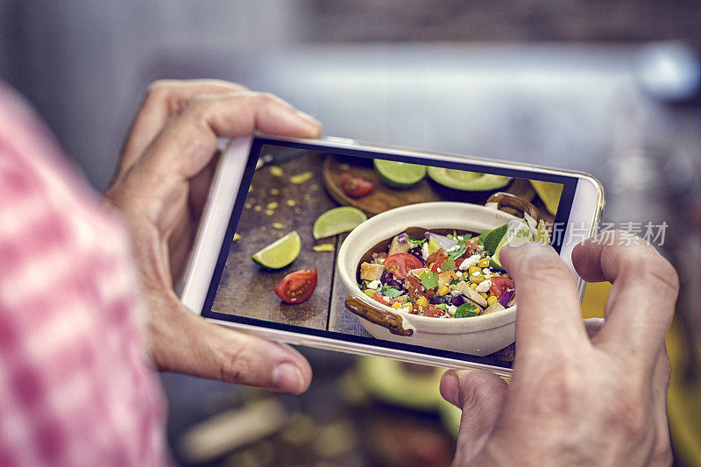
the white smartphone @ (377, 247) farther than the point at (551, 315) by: 2 inches.
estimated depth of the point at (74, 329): 8 inches.
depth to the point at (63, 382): 8 inches.
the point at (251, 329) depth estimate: 12 inches.
